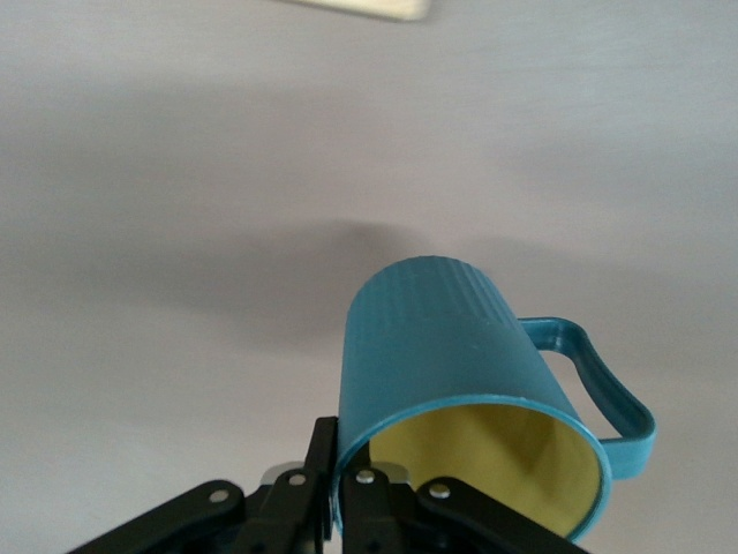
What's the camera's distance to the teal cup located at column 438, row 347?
Maybe 14.0 centimetres.
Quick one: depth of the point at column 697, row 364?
Somewhere near 30.6 centimetres.
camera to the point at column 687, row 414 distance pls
I'd say 32.3 centimetres.
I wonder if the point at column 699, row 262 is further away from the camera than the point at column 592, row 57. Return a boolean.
True
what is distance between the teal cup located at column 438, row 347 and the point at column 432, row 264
Straight line: 6.4 centimetres.
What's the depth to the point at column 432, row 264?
The point at column 432, row 264 sits about 19.7 centimetres away.
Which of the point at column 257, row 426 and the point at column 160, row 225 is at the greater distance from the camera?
Probably the point at column 257, row 426.
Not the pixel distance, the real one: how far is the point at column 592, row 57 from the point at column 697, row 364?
Close to 21.9 centimetres.
